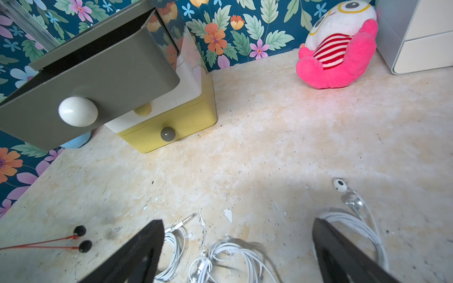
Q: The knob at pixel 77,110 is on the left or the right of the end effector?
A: Should be left.
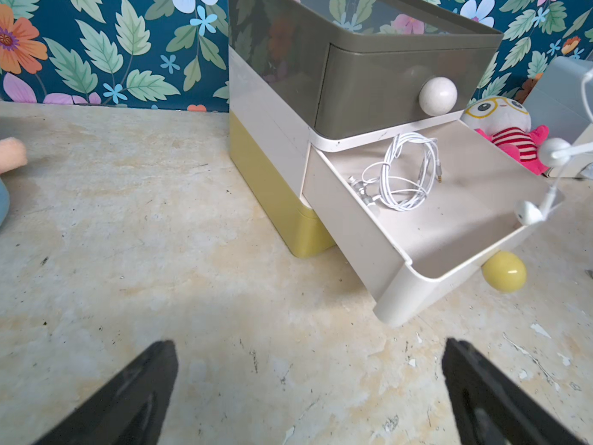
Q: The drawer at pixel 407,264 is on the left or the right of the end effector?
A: Should be right.
